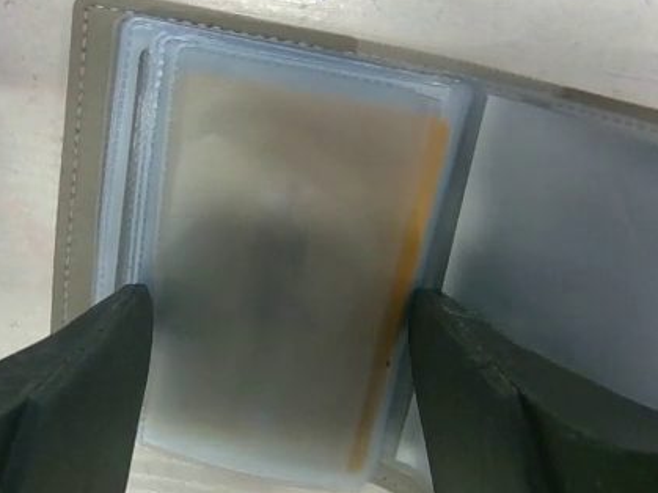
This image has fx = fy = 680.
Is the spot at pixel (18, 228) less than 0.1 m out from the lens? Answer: Nope.
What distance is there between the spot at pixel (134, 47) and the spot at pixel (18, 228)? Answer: 0.055 m.
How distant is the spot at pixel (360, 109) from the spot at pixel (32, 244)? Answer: 0.087 m.
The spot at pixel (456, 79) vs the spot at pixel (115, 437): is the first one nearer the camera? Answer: Nope.
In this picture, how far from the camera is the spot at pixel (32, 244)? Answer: 0.161 m.
